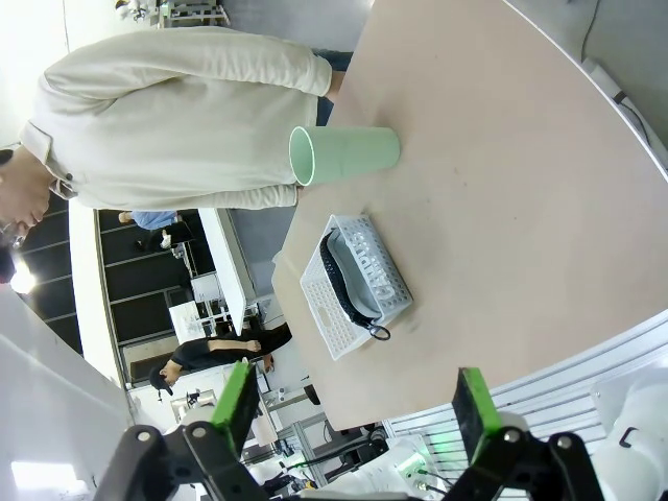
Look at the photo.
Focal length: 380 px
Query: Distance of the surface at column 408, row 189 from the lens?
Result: 55.7 centimetres
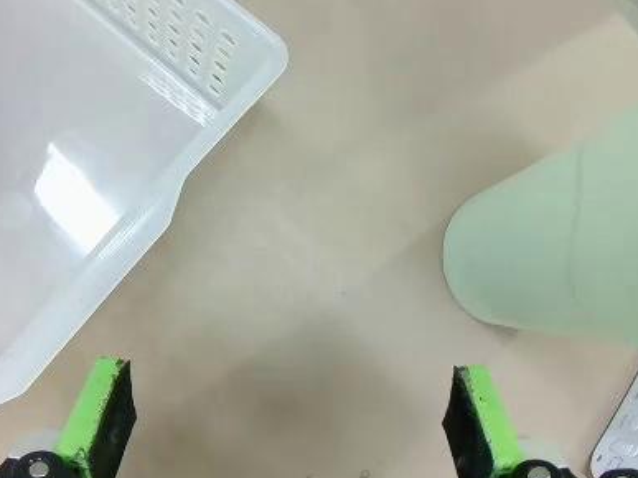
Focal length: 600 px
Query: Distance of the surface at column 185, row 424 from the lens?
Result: 24.4 centimetres
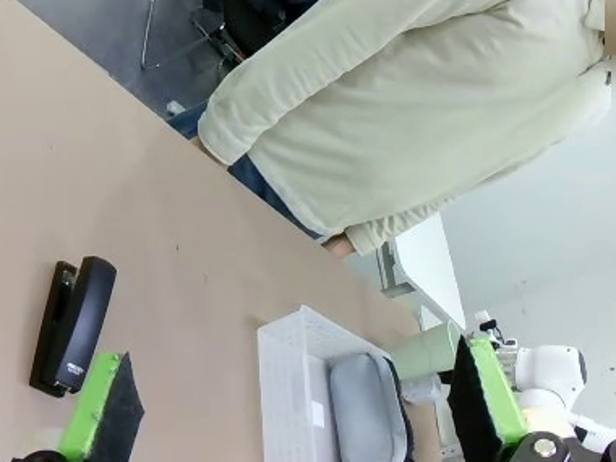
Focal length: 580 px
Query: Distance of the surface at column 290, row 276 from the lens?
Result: 89.4 centimetres
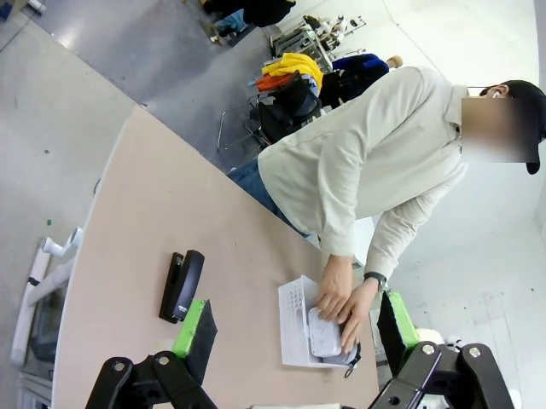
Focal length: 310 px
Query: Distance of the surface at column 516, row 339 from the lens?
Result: 248.6 centimetres
